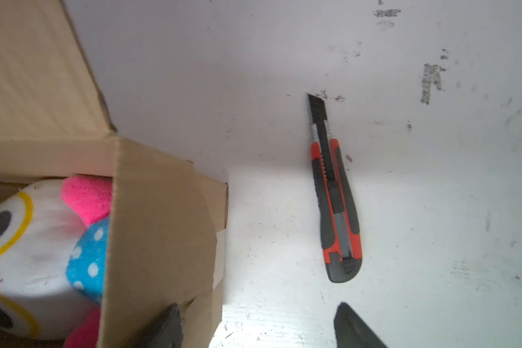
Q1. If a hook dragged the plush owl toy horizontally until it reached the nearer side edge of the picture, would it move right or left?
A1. left

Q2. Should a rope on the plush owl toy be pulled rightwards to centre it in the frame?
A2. yes

